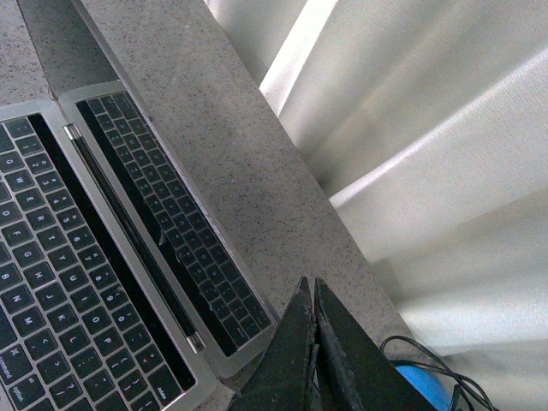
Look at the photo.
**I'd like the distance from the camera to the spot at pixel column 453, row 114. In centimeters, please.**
26.3 centimeters

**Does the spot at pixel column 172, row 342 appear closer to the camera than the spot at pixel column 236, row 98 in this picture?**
yes

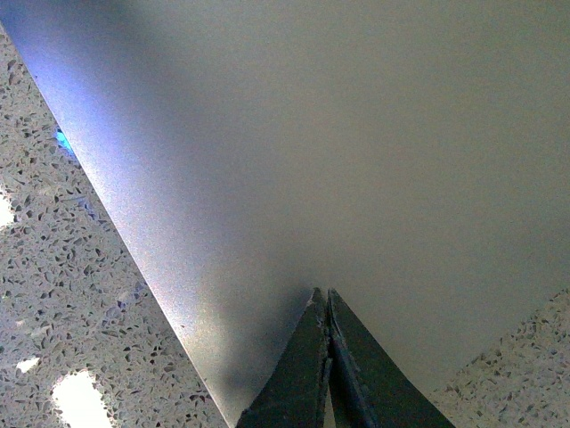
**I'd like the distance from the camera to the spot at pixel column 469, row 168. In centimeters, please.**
12.9 centimeters

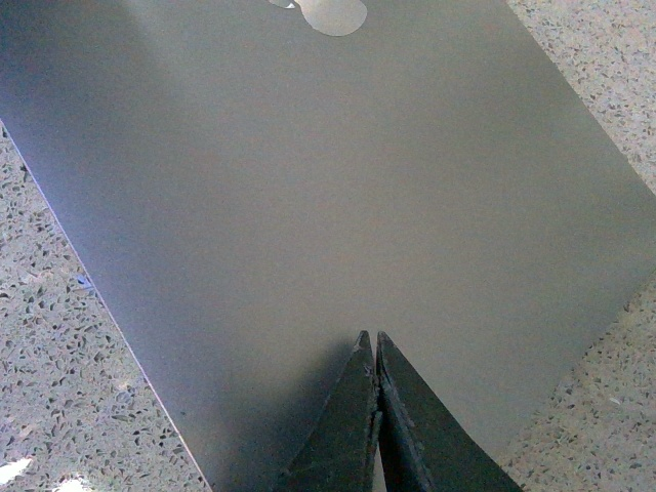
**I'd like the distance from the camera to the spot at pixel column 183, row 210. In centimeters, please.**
12.0 centimeters

